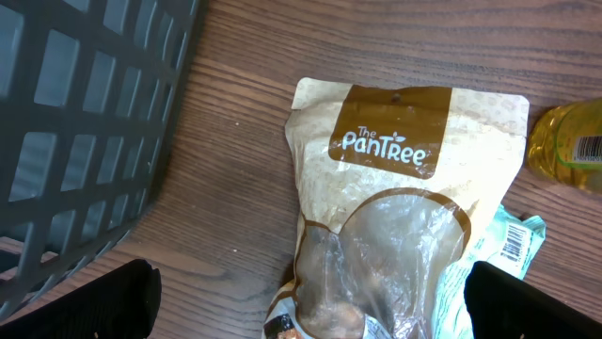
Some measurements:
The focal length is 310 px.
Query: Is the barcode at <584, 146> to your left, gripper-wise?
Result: No
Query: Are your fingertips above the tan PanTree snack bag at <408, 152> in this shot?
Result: No.
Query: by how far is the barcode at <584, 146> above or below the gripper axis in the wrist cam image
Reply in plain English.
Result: 0.4 cm up.
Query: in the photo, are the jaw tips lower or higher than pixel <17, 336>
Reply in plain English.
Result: The jaw tips are higher in the photo.
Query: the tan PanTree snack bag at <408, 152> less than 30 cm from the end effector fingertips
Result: Yes
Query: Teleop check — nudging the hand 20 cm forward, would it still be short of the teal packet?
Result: No
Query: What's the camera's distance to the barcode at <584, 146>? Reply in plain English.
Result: Somewhere near 18.4 cm.
